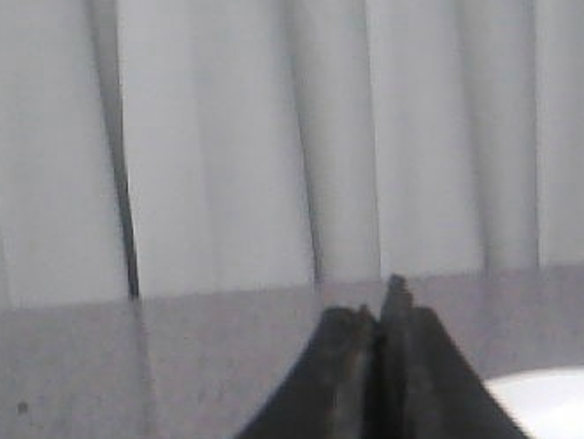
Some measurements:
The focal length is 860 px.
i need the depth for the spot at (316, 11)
about 0.71 m
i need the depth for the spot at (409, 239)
about 0.73 m
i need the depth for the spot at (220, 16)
about 0.70 m
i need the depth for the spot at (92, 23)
about 0.73 m
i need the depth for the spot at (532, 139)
about 0.70 m
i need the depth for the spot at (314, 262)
about 0.75 m
